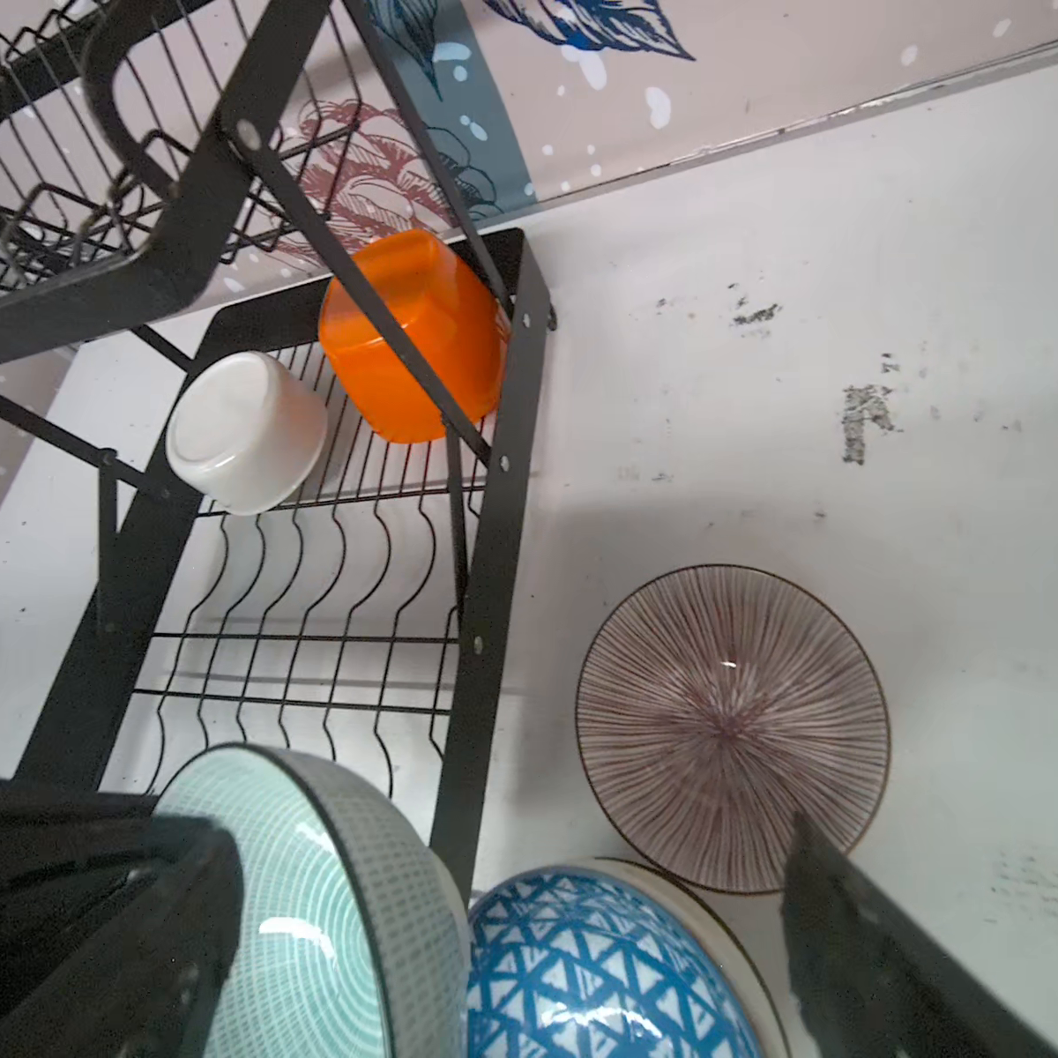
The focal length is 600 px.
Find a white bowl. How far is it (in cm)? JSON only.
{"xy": [242, 435], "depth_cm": 39.5}
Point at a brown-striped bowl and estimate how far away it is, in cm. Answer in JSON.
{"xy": [734, 724], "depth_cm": 26.7}
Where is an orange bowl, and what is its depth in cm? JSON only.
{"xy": [448, 318], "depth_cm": 34.4}
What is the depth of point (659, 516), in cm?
33.7
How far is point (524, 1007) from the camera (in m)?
0.18
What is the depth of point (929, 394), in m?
0.30
